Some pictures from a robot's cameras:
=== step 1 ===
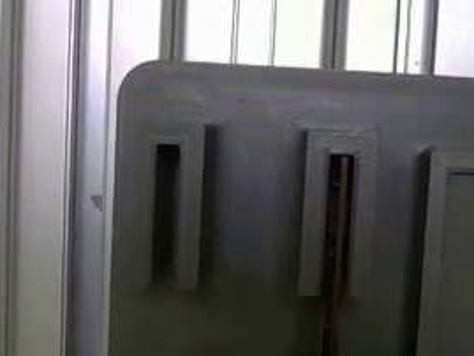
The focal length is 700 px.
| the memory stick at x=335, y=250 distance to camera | 0.154 m |
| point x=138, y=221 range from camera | 0.157 m |
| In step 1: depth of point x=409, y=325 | 0.163 m |
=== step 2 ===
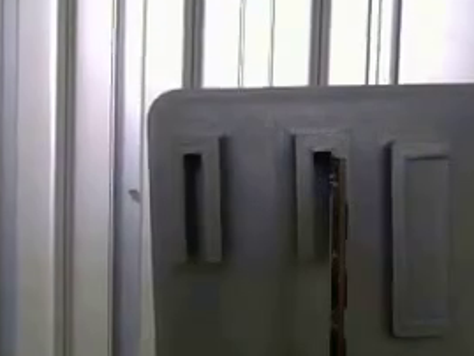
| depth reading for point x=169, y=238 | 0.212 m |
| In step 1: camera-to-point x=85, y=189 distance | 0.176 m |
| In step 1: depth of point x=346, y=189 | 0.151 m |
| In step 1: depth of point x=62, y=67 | 0.175 m |
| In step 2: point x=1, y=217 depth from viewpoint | 0.227 m |
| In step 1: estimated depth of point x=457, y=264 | 0.157 m |
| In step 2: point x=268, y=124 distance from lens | 0.210 m |
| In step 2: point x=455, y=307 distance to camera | 0.211 m |
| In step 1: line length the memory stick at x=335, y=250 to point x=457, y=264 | 0.029 m |
